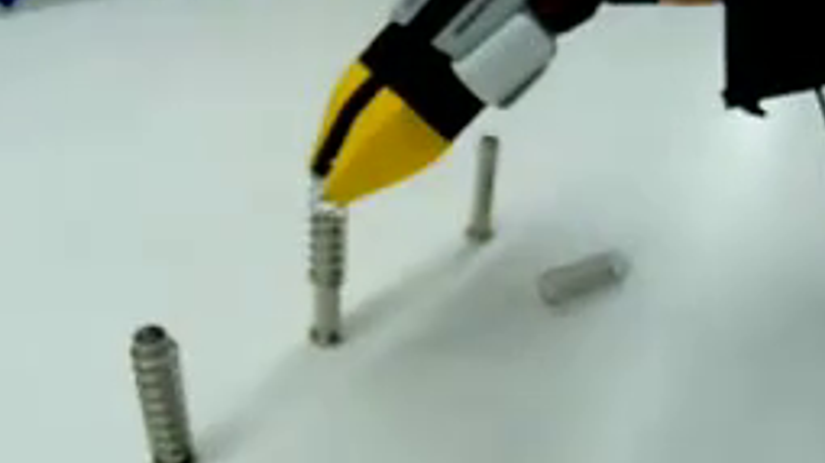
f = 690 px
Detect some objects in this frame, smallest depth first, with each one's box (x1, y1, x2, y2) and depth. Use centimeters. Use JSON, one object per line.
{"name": "silver metal spring", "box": [307, 204, 346, 346], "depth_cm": 26.9}
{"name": "silver metal rod", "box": [537, 253, 628, 308], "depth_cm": 32.5}
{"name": "silver metal rod", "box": [466, 136, 498, 243], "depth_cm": 37.8}

